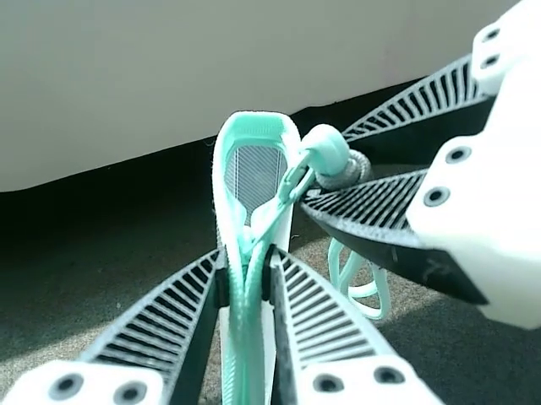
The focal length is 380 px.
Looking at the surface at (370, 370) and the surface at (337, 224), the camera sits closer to the surface at (370, 370).
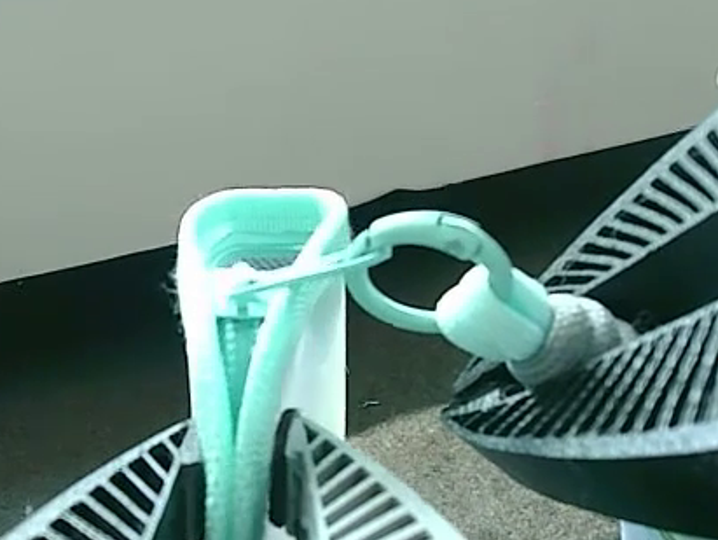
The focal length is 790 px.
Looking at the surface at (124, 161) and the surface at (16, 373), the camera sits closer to the surface at (16, 373).
